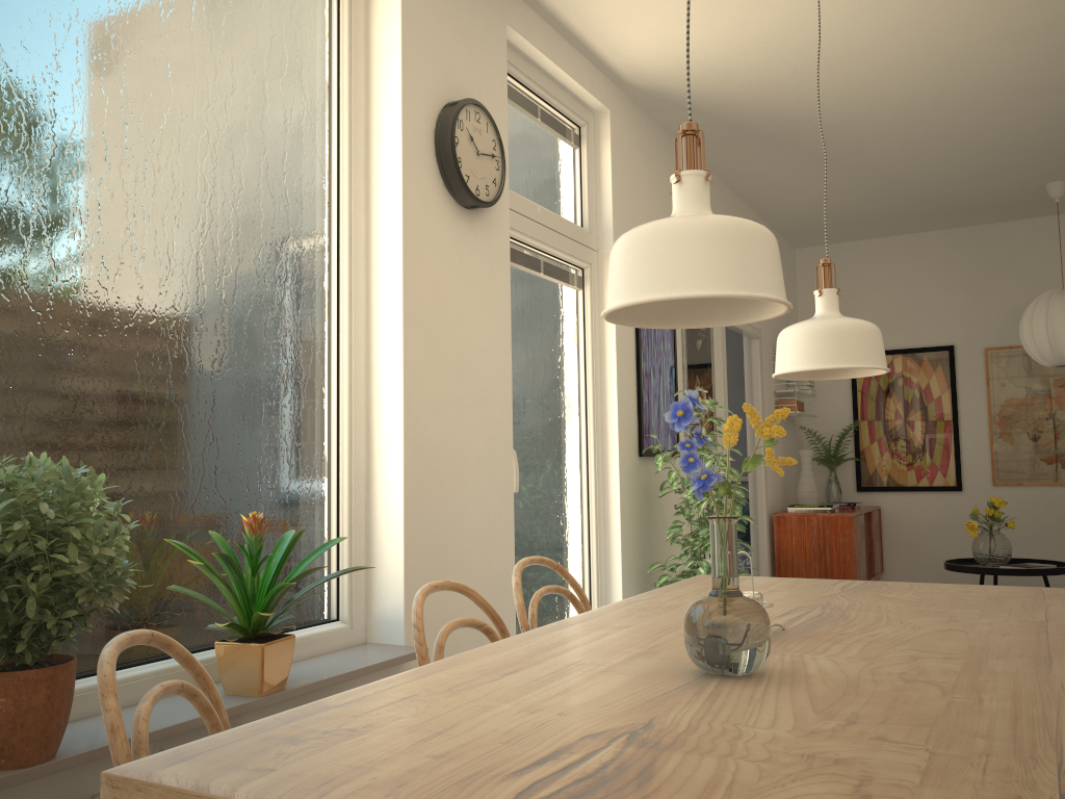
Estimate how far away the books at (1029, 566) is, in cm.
596.5
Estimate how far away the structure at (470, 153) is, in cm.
318.1
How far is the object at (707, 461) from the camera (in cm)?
127.2
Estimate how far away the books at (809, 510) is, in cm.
653.4
